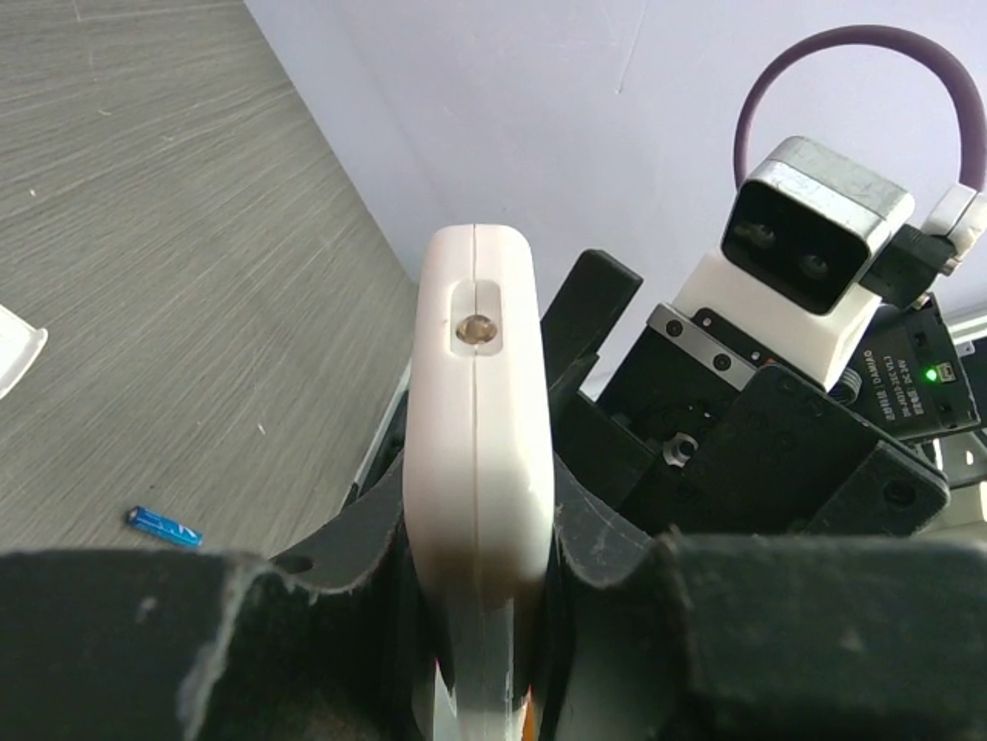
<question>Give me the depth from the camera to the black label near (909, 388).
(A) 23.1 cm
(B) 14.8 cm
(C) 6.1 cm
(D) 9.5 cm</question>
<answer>A</answer>
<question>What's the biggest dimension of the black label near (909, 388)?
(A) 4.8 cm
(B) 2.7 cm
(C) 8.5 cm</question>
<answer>B</answer>
